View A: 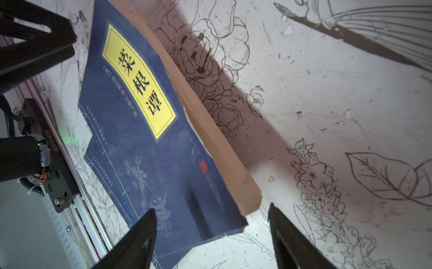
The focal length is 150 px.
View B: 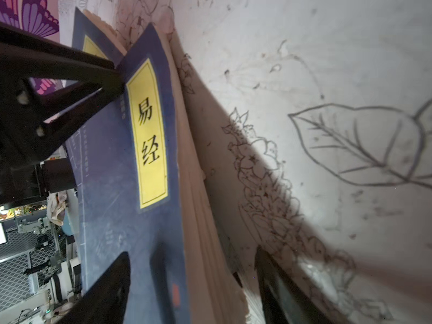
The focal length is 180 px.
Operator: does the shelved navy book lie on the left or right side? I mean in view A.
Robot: Left.
